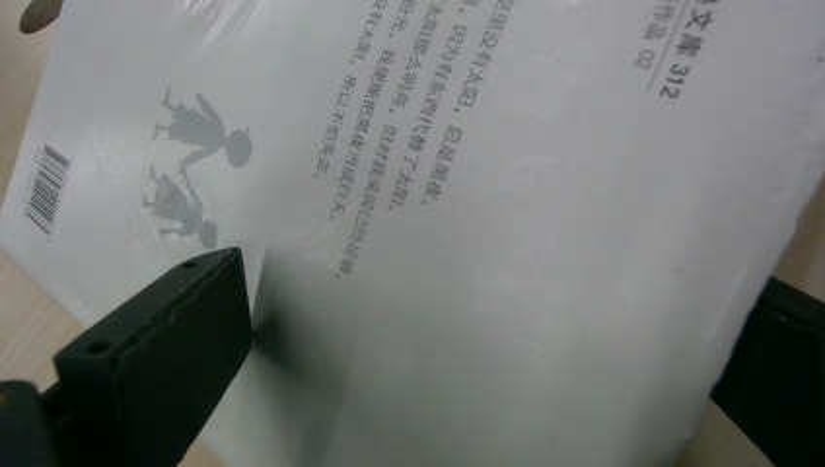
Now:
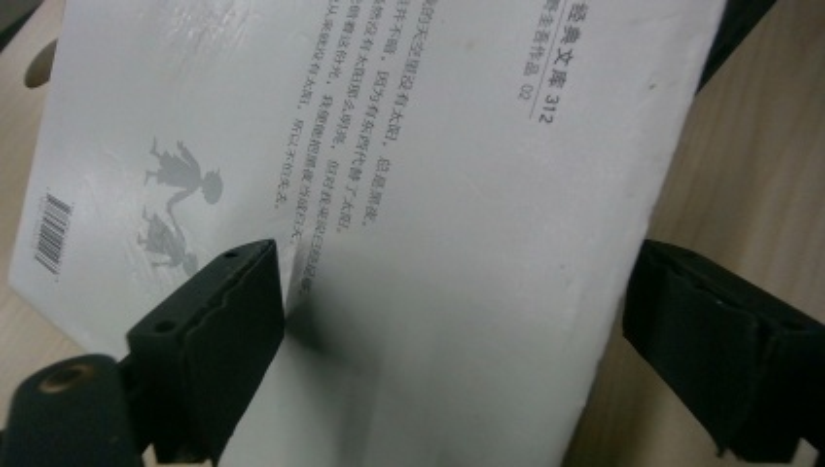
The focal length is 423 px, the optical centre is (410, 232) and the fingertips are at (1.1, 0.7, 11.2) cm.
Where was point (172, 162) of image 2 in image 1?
[188, 116]
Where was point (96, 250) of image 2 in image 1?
[94, 210]
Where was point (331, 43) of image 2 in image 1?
out of view
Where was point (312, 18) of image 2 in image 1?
out of view
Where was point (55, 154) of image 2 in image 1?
[56, 102]
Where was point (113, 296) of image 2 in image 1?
[108, 261]
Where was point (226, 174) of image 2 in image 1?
[257, 134]
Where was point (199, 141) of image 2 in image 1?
[224, 94]
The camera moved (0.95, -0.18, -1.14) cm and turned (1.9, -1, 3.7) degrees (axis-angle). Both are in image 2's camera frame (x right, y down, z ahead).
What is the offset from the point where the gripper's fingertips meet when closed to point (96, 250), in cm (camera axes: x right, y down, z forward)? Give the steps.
Same point in image 1: (94, 210)
Lens distortion: small
Without the rotation = (94, 210) rotated by (-1.9, 1, -3.7) degrees = (105, 244)
Shift in x = 105 − 96 = 9 px, too small to triangulate
Depth by eye ≈ 13.6 cm
Right of the camera = (x − centre x) × depth ÷ focal length = (96 − 410) × 13.6 ÷ 423 = -10.1 cm
Down from the camera = (y − centre y) × depth ÷ focal length = (250 − 232) × 13.6 ÷ 423 = 0.6 cm
From the fingertips = (right, down, depth) − fingertips = (-10.1, 0.6, 13.6) − (1.1, 0.7, 11.2) = (-11.2, -0.1, 2.4) cm
Between the fingers? no
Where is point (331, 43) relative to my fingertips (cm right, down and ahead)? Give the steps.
Same point in image 1: out of view, so can't triangulate
Depth by eye ≈ 10.6 cm
Right of the camera = (x − centre x) × depth ÷ focal length = (331 − 410) × 10.6 ÷ 423 = -2.0 cm
Down from the camera = (y − centre y) × depth ÷ focal length = (43 − 232) × 10.6 ÷ 423 = -4.7 cm
From the fingertips = (right, down, depth) − fingertips = (-2.0, -4.7, 10.6) − (1.1, 0.7, 11.2) = (-3.1, -5.4, -0.6) cm
Between the fingers? no
